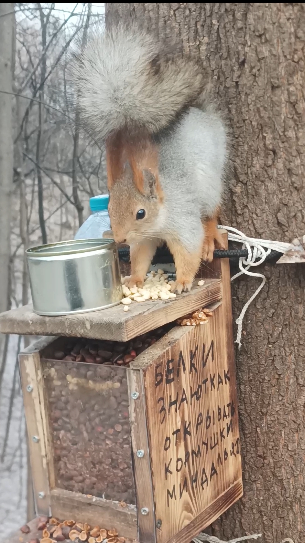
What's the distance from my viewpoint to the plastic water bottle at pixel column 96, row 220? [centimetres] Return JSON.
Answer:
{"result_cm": 93.5}
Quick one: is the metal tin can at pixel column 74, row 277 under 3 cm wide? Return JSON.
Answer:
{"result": false}
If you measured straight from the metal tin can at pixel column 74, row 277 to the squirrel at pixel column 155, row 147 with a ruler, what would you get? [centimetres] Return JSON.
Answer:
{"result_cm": 15.7}
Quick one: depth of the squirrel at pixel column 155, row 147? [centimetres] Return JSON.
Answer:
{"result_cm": 74.1}
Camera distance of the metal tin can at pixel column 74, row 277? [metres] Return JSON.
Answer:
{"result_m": 0.683}
